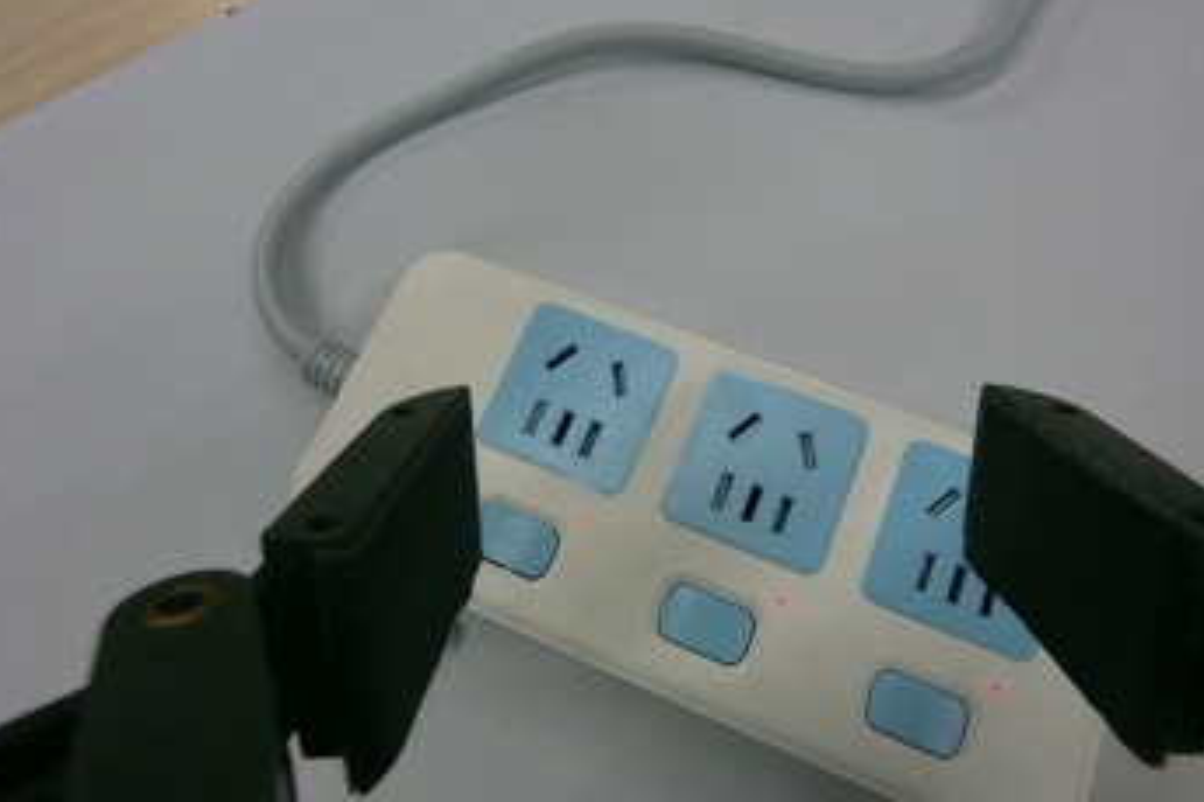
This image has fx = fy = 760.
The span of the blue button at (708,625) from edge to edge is 0.4 inches.
